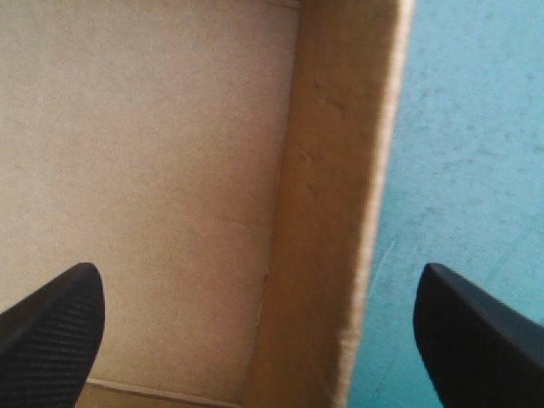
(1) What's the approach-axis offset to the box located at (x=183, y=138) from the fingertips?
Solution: 0.078 metres
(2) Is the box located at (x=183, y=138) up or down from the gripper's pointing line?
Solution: Up
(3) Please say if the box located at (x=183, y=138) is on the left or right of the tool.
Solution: Left
